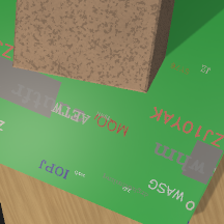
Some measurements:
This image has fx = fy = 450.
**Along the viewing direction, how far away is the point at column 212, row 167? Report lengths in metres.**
Estimated at 0.214 m.

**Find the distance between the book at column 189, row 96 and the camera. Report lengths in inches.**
The book at column 189, row 96 sits about 8.1 in away.

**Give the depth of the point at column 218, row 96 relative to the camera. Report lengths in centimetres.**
Roughly 20.2 cm.

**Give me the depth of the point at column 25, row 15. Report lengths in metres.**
It's roughly 0.150 m from the lens.

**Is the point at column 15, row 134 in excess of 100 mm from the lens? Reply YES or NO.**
YES

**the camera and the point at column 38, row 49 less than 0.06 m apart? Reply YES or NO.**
NO

